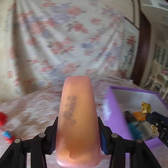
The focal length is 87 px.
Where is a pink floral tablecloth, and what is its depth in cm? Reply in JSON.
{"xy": [29, 111], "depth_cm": 34.3}
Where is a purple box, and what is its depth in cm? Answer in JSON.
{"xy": [114, 111], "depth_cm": 24.3}
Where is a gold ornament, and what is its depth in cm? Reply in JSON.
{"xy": [145, 107], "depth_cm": 13.9}
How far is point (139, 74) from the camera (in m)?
1.87
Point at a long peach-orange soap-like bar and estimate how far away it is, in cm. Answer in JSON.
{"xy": [78, 120], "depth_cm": 9.3}
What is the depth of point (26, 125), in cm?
28.3
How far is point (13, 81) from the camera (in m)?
0.51
